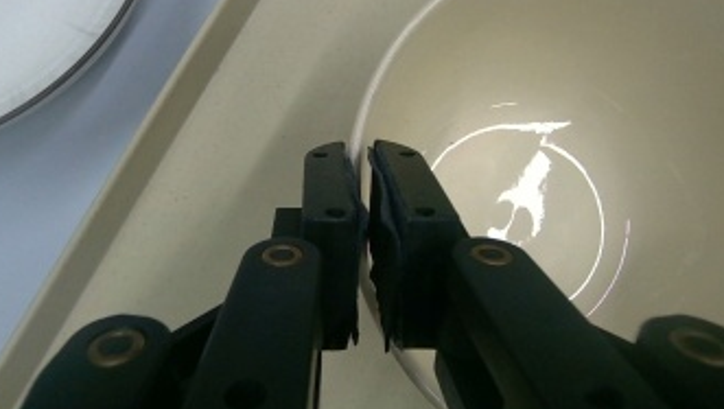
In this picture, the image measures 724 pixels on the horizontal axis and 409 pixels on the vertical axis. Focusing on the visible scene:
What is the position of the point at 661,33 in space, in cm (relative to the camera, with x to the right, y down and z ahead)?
(7.7, -4.4, 12.7)

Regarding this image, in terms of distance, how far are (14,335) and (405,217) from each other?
0.426ft

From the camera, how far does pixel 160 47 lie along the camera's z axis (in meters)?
0.167

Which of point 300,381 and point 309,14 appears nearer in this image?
point 300,381

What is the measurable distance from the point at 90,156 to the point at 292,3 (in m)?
0.091

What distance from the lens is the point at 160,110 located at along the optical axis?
15.0 cm

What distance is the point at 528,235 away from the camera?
17.0cm

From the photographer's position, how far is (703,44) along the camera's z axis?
123 millimetres

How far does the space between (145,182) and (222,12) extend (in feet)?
0.208

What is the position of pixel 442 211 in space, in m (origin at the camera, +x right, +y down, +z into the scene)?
(0.014, 0.001, 0.084)

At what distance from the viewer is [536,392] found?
53mm

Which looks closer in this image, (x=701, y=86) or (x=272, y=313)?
(x=272, y=313)

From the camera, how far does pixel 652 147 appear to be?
0.157m

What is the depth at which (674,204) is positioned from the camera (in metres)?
0.157

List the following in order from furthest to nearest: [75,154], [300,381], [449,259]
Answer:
[75,154]
[449,259]
[300,381]

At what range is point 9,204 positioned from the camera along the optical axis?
155mm

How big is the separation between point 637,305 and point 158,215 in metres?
0.164

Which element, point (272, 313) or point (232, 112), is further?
point (232, 112)

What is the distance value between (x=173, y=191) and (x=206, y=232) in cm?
1.8

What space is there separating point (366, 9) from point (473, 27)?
6.4cm

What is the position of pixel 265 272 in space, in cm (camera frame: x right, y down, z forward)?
(-1.5, 1.0, 7.1)

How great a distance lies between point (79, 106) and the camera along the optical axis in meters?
0.161

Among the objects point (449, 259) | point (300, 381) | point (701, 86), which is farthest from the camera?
point (701, 86)
